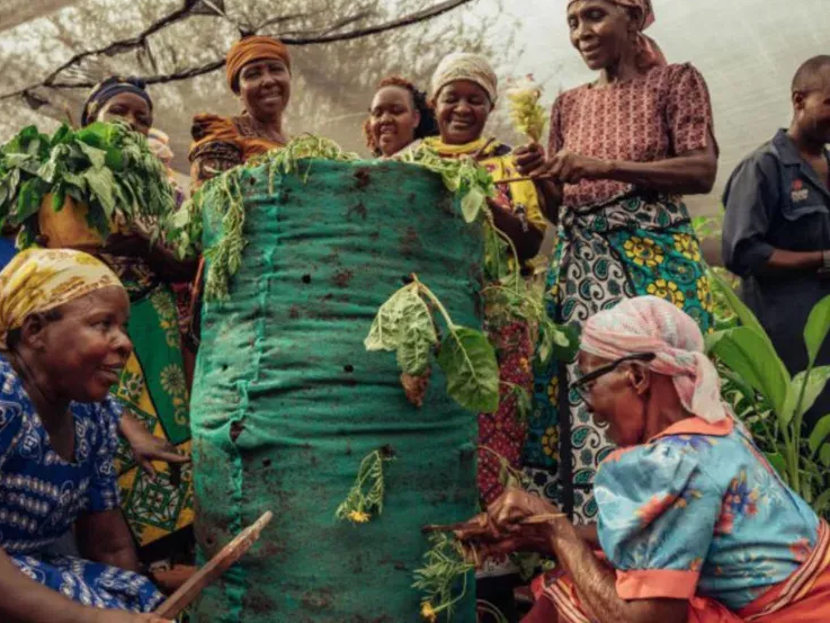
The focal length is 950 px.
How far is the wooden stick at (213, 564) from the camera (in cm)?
195.8
